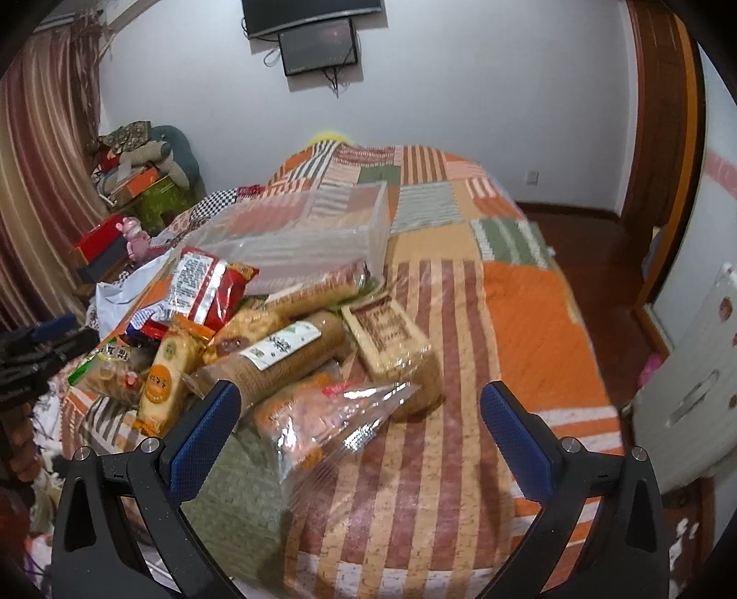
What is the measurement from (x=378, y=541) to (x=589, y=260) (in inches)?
67.49

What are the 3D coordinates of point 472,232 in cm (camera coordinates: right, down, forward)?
(14.5, -9.6, 34.2)

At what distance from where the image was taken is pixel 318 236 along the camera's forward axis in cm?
25.5

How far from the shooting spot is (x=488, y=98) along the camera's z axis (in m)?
1.149

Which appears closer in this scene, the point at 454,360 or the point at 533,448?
the point at 533,448

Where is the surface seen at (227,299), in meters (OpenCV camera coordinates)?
(-0.124, -0.007, 0.247)

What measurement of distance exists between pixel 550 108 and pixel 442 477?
1.912m

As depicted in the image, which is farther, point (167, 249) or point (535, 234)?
point (167, 249)

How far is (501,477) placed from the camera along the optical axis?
0.130 metres

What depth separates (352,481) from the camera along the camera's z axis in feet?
0.470

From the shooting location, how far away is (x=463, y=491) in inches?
5.06

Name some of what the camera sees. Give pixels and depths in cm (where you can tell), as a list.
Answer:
- yellow packet [161,387]: 17.2 cm
- clear plastic box [318,231]
- dark screen [318,43]

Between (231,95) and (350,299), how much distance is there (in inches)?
68.95

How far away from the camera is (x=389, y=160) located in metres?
0.722

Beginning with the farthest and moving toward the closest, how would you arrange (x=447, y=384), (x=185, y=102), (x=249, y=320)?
(x=185, y=102)
(x=249, y=320)
(x=447, y=384)

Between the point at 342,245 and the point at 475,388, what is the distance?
0.545 ft

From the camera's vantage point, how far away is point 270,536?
117mm

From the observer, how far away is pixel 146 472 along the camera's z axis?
0.160 feet
